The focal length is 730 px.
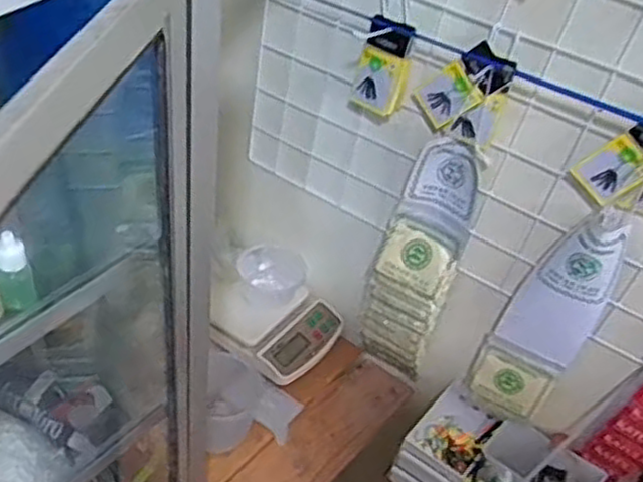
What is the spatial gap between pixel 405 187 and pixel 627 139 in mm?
249

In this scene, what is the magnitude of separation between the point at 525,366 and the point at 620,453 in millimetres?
153

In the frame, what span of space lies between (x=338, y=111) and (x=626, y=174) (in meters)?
0.33

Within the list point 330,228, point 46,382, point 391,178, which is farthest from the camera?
point 330,228

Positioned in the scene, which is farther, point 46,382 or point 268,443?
point 268,443

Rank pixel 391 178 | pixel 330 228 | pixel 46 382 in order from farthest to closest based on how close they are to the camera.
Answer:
pixel 330 228, pixel 391 178, pixel 46 382

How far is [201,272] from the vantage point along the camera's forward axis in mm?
561

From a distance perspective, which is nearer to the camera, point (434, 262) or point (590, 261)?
point (590, 261)

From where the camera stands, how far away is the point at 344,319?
108.2 centimetres

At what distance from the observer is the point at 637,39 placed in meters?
0.72

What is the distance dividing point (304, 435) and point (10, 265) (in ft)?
1.95

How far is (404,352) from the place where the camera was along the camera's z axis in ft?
3.37

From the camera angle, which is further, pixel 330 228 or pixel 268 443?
pixel 330 228

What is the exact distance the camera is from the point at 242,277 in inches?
40.70

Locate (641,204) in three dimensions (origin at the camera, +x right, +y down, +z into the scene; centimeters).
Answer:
(30.6, -2.9, 77.6)

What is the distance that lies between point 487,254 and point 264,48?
0.37m

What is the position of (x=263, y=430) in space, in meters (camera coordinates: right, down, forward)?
(-0.077, 0.249, 0.930)

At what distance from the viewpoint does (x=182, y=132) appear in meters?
0.46

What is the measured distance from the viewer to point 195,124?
0.47 metres

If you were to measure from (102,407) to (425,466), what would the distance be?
438mm

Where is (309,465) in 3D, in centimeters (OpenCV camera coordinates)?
(-1.6, 29.2, 92.0)

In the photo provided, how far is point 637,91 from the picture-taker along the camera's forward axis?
0.74m

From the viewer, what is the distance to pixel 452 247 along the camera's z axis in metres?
0.91
